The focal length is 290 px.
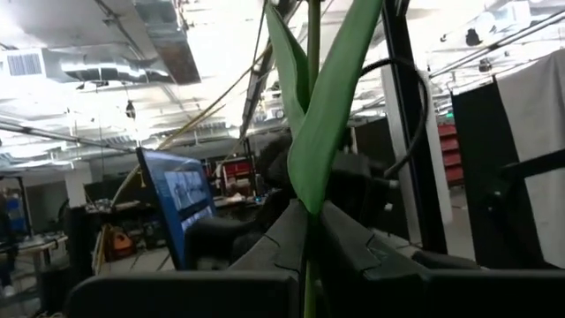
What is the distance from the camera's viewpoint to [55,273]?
3.331 meters

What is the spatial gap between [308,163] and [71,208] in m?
0.915

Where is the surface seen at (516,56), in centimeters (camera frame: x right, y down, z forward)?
(321.3, -146.9, 393.5)

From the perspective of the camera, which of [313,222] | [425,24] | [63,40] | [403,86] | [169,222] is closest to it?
[313,222]

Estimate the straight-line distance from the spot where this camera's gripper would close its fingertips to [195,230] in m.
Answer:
0.107

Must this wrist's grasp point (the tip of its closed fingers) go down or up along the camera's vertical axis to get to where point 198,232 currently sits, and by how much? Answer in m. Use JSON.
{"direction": "down", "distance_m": 0.028}

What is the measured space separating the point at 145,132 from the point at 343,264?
5.132 meters

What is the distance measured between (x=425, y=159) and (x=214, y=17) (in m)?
3.182

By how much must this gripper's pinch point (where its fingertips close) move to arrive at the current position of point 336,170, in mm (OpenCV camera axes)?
(24, -14, 78)

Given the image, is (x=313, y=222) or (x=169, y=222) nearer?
(x=313, y=222)

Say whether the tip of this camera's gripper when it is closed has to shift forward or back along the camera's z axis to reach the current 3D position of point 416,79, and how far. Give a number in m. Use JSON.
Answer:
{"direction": "forward", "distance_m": 0.451}

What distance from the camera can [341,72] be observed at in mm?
93

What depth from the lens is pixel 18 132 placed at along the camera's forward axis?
147.77 inches

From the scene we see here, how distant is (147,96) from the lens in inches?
170.64

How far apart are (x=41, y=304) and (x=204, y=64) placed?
344.8 centimetres

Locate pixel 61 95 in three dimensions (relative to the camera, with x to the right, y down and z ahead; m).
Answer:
(-2.902, -0.855, 3.670)

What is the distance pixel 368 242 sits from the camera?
71 millimetres

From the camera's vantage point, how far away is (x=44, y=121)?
3.925 metres

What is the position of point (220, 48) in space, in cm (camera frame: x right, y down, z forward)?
(-81.2, -142.4, 357.6)

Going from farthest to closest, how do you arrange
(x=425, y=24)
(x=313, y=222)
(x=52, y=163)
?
(x=52, y=163) → (x=425, y=24) → (x=313, y=222)

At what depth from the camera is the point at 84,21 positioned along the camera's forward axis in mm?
2821

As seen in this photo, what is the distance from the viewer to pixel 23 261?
3705mm

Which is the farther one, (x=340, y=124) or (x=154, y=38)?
(x=154, y=38)

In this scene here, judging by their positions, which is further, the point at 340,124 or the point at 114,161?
the point at 114,161

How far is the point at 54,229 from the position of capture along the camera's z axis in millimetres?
4123

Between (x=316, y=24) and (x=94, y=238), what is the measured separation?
3.040 ft

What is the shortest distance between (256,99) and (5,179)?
3.736 meters
